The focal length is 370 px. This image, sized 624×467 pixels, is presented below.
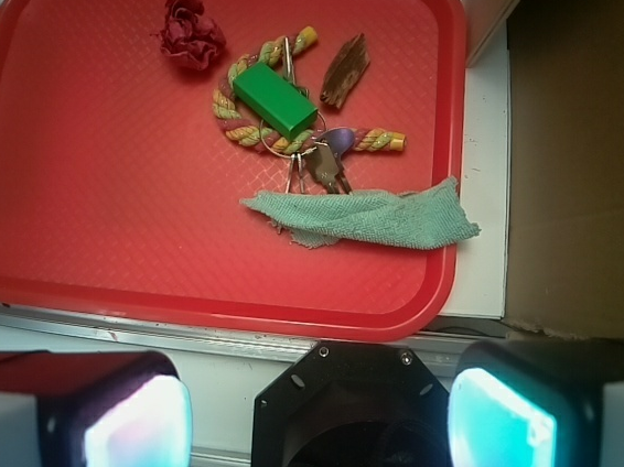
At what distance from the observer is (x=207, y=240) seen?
0.284 metres

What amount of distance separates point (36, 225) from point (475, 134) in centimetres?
36.7

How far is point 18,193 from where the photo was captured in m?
0.286

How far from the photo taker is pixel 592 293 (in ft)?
0.635

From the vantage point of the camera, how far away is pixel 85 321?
0.913 ft

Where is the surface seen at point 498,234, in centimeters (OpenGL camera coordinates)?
(14.9, 0.0, -28.8)

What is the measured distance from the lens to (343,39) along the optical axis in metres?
0.300

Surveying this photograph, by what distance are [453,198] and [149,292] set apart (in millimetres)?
241

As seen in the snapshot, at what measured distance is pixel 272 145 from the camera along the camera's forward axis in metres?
0.280

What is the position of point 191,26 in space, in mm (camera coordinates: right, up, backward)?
(-89, 153, -264)

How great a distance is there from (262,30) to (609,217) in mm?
280

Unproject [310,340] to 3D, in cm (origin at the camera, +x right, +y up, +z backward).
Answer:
(-0.1, -8.2, -27.7)

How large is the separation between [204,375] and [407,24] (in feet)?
1.083

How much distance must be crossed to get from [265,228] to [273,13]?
0.182 meters

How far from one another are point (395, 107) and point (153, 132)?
7.74 inches

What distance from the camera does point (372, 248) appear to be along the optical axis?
0.284m

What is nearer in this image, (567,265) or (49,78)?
(567,265)

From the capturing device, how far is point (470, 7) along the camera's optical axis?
0.284m

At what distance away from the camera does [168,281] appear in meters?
0.281

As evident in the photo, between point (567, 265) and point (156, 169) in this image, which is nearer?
point (567, 265)

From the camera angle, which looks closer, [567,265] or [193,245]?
[567,265]
